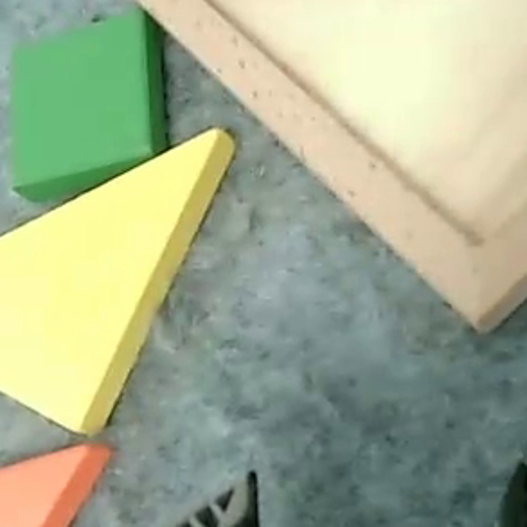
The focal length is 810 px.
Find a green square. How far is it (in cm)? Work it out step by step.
Location: (87, 105)
Opposite edges: (81, 27), (91, 187)
Size in the image = √((91 - 81)² + (187 - 27)²) = 160 px
True size ≈ 3.7 cm
Distance = focal length × true size / size in the image = 810 × 3.7 / 160 = 18.7 cm
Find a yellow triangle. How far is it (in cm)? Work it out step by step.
Location: (42, 312)
Opposite edges: (43, 216), (125, 378)
Size in the image = √((125 - 43)² + (378 - 216)²) = 182 px
True size ≈ 4.0 cm
Distance = focal length × true size / size in the image = 810 × 4.0 / 182 = 17.8 cm
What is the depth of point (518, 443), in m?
0.145
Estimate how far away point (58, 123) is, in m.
0.180
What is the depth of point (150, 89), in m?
0.175
